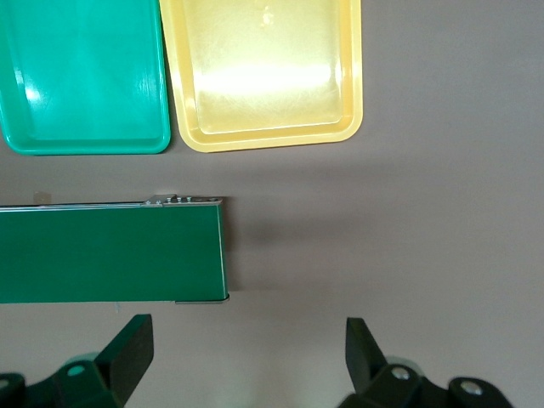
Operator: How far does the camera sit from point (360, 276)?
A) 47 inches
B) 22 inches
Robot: B
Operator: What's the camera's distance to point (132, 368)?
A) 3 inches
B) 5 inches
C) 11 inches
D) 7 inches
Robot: B
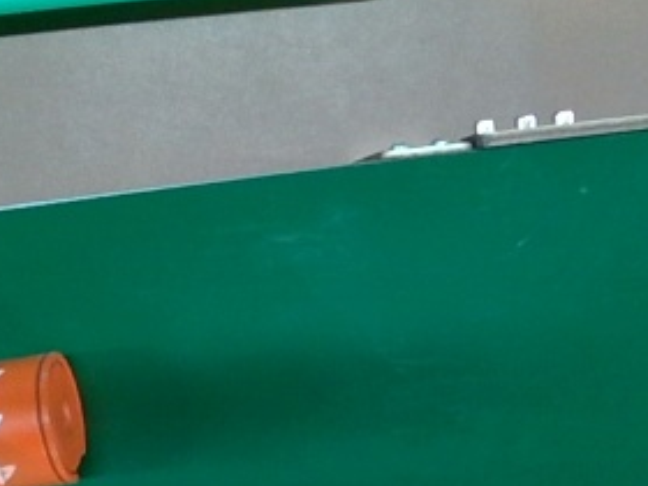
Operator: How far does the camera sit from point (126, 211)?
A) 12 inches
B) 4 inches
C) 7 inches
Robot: A
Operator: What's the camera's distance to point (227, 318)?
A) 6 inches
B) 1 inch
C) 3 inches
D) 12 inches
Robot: D
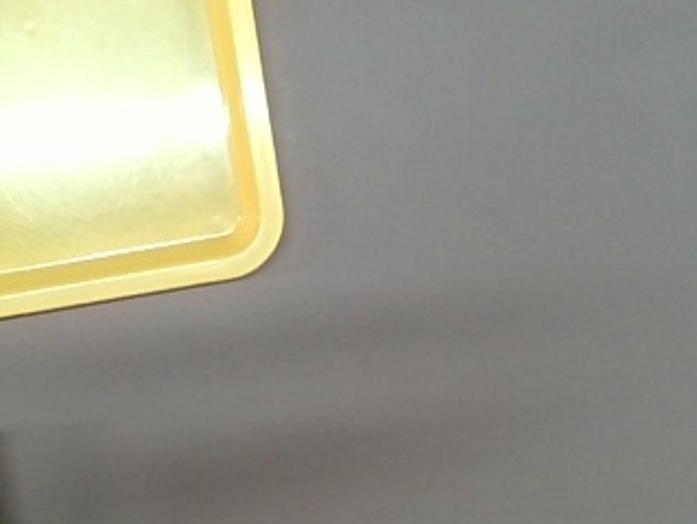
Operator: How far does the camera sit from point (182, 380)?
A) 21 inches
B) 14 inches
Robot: A
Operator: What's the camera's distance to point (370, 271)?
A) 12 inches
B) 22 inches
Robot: B
